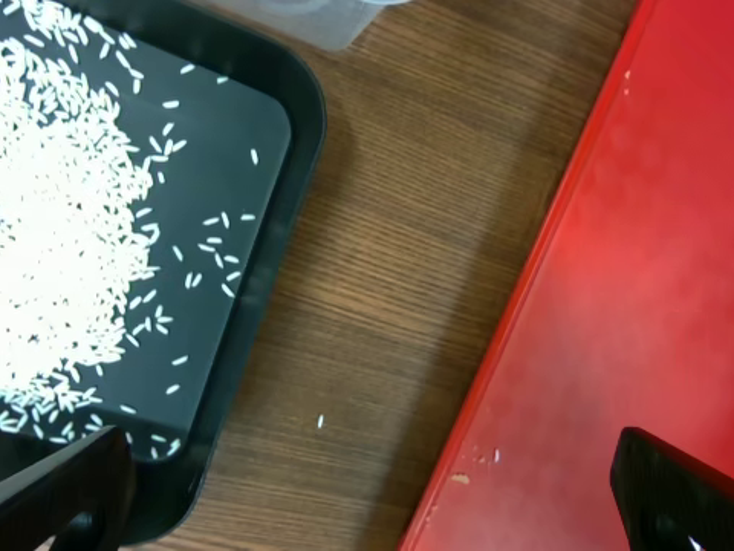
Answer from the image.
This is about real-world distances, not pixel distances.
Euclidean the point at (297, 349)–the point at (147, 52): 0.131 m
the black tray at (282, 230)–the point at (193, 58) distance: 0.072 m
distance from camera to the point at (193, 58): 0.187 m
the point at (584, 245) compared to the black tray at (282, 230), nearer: The black tray at (282, 230)
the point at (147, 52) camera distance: 0.186 m
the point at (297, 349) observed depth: 0.221 m
